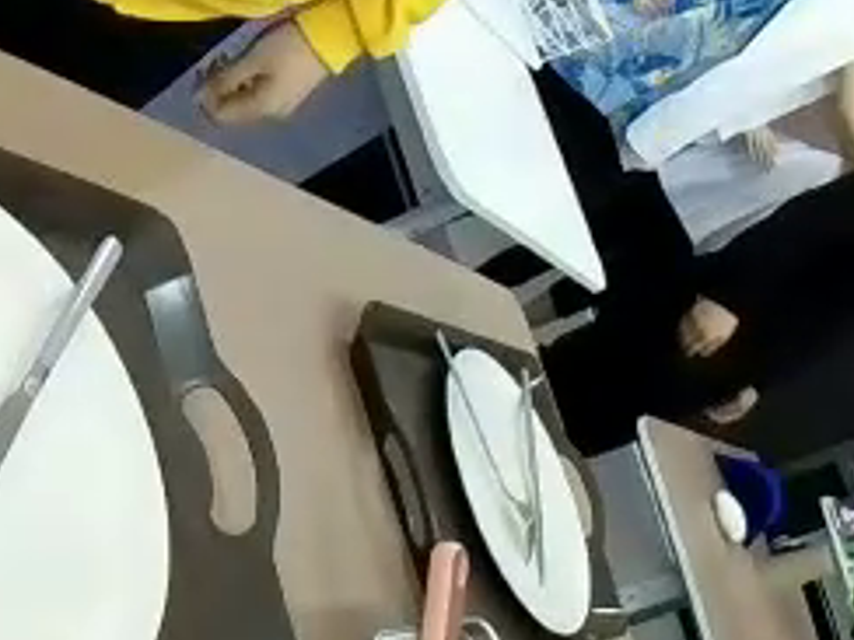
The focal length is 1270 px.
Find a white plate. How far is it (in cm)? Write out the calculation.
Position in the image: (551, 589)
Edges: (462, 350), (574, 629)
Size in the image = sqrt((574 - 462)**2 + (629 - 350)**2) = 301 px
Actual size ~ 25.6 cm
Distance = focal length * actual size / size in the image = 1270 * 25.6 / 301 = 108.0 cm
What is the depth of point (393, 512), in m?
0.884
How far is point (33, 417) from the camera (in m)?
0.549
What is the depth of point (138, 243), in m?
0.679
